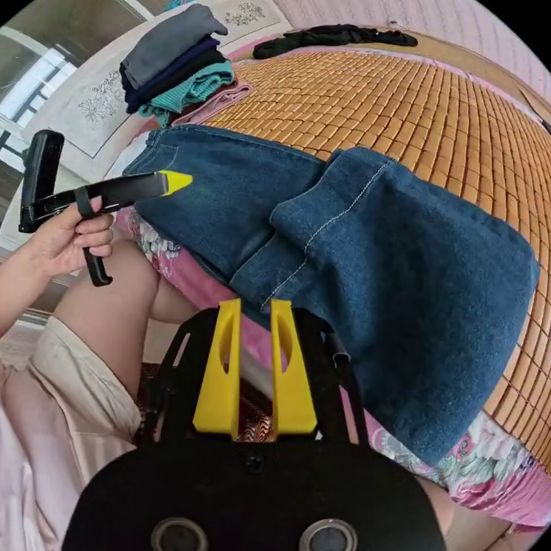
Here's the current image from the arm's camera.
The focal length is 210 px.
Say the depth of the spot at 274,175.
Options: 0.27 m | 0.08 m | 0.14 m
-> 0.27 m
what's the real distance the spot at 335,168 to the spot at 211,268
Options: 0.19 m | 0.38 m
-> 0.19 m
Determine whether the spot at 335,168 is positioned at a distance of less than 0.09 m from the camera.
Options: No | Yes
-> No
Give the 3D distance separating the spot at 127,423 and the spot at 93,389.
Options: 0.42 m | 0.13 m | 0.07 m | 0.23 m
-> 0.07 m
